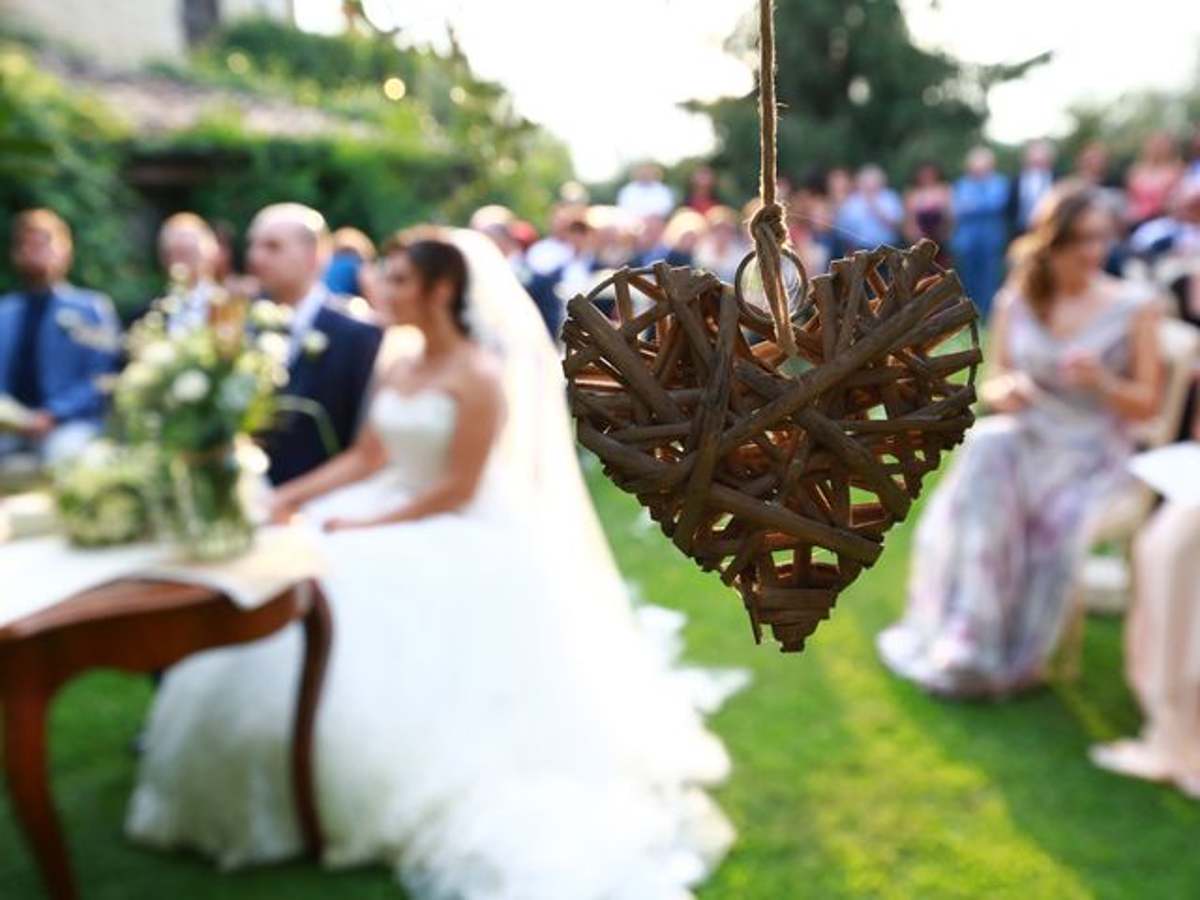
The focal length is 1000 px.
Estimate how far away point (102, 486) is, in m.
2.889
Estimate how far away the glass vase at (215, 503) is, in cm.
288.3
